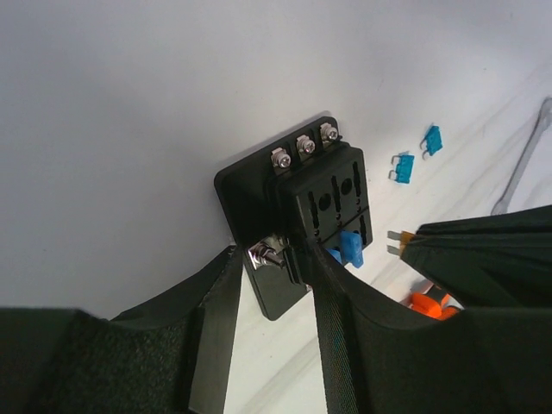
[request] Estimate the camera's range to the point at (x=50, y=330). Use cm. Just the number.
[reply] 3.3
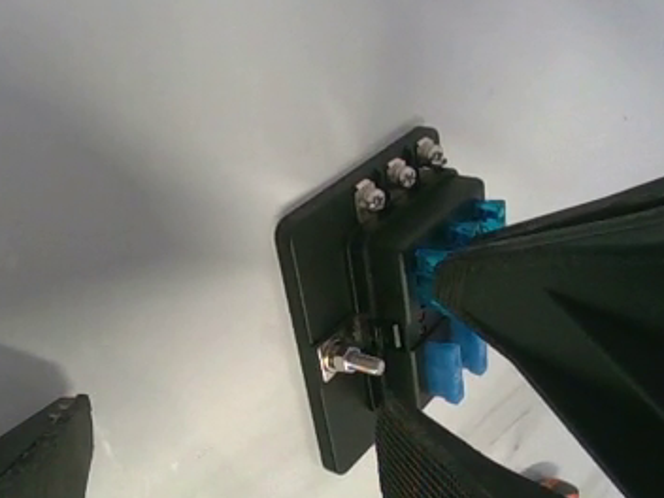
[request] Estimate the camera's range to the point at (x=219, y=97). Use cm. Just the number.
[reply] 15.5
